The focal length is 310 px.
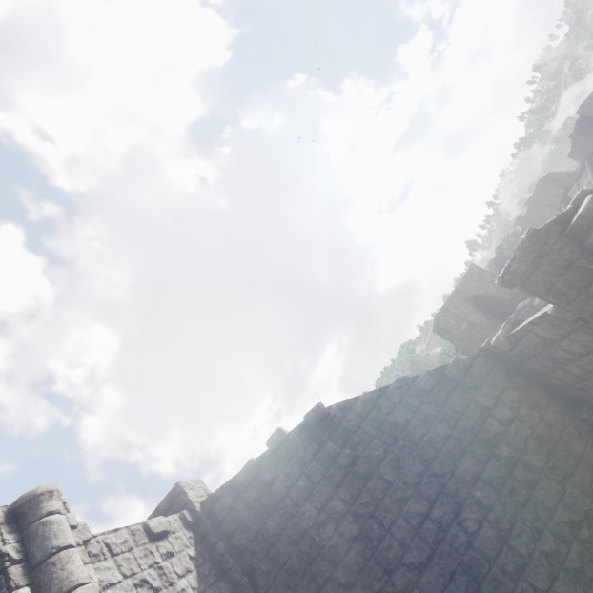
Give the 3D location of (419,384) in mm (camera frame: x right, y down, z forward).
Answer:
(3497, 2520, 8683)

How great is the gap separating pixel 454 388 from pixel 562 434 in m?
2.48

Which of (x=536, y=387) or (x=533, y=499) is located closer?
(x=533, y=499)

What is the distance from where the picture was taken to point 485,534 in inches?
270

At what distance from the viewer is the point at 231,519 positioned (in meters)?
8.41

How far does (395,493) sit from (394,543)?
1013mm

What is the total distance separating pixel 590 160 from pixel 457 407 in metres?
28.2

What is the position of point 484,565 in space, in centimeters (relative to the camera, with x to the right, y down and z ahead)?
(409, 585, 663)

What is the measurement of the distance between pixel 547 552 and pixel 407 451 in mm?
3177

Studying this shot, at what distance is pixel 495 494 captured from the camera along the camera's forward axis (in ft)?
23.4

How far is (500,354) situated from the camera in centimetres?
829

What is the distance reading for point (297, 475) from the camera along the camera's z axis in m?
8.45

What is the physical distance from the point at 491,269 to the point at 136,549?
3347 inches

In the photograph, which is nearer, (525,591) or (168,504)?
(525,591)

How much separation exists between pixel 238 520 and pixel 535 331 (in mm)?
8762

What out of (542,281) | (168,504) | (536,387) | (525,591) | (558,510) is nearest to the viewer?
(542,281)

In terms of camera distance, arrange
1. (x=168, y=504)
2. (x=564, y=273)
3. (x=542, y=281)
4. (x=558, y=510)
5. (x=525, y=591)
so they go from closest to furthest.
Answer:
(x=564, y=273)
(x=542, y=281)
(x=525, y=591)
(x=558, y=510)
(x=168, y=504)

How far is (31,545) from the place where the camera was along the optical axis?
460cm

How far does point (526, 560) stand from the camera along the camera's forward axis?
6500 mm

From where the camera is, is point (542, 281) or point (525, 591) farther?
point (525, 591)

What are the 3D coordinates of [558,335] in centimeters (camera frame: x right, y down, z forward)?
(534, 79, 618)

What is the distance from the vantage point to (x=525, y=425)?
764 centimetres

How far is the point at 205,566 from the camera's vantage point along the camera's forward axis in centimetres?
736
